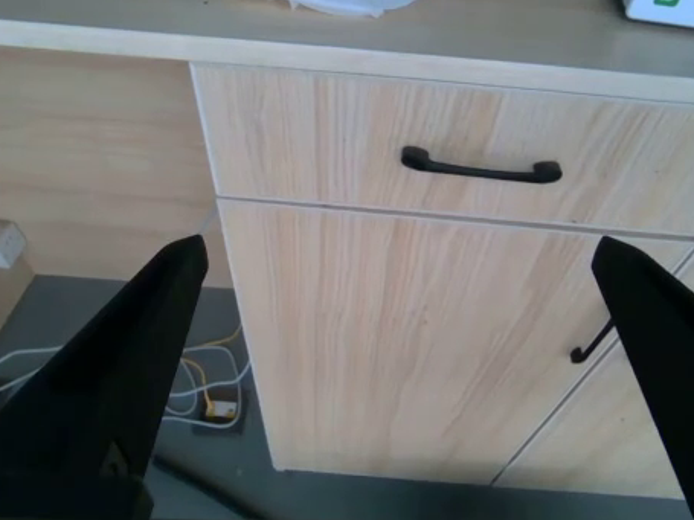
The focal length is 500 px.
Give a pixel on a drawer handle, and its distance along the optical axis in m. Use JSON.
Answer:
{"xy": [481, 168], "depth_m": 0.397}

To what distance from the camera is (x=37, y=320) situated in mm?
1257

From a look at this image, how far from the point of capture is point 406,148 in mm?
401

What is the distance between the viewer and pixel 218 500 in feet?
3.359

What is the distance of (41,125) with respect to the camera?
99.7cm

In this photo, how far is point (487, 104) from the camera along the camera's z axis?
14.60 inches

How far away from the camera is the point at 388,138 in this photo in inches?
15.73

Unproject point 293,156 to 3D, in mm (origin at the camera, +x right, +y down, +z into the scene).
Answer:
(-41, -84, 420)

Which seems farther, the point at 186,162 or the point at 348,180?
the point at 186,162

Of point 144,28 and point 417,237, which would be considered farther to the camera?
point 417,237

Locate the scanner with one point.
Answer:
[688, 3]

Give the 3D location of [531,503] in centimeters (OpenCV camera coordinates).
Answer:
(37.7, 49.5, 100.7)

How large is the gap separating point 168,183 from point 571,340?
2.752 ft

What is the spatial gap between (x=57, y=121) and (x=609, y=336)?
100.0 cm

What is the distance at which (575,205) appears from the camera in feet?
1.424

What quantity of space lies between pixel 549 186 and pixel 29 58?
89.2 cm

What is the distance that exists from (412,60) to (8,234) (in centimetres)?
116.7

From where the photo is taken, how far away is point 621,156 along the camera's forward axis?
0.393 meters

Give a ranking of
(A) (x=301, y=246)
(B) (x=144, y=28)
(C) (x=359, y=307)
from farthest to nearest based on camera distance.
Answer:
(C) (x=359, y=307), (A) (x=301, y=246), (B) (x=144, y=28)
